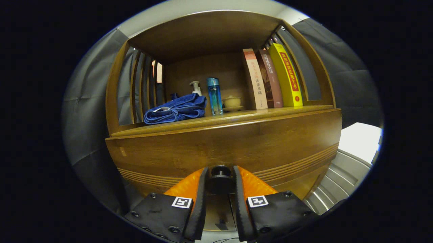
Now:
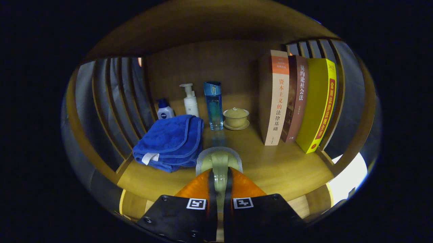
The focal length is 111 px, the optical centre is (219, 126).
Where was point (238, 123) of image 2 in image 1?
[233, 102]
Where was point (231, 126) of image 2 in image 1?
[228, 107]
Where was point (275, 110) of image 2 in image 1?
[254, 79]
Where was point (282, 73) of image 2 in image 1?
[252, 59]
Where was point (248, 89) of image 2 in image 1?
[240, 84]
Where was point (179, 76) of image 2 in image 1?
[189, 78]
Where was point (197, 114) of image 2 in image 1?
hidden
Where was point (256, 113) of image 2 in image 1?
[249, 102]
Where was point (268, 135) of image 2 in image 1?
[256, 100]
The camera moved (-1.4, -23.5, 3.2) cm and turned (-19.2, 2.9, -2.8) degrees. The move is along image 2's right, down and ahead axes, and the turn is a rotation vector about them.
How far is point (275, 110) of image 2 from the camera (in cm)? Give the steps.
Match in image 1: (254, 79)
Lens distortion: too large to triangulate
Estimated depth ≈ 23.3 cm
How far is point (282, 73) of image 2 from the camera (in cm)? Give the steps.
Match in image 1: (252, 59)
Lens distortion: too large to triangulate
Estimated depth ≈ 18.3 cm
